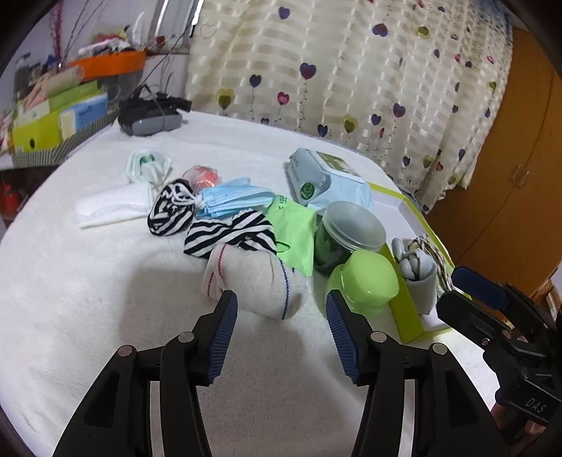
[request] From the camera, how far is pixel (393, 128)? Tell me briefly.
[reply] Around 0.780 m.
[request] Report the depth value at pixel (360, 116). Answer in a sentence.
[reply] I'd say 0.698 m.
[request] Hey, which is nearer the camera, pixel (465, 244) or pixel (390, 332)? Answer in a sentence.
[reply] Pixel (390, 332) is closest.
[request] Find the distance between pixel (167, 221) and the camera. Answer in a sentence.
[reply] I'd estimate 0.190 m.
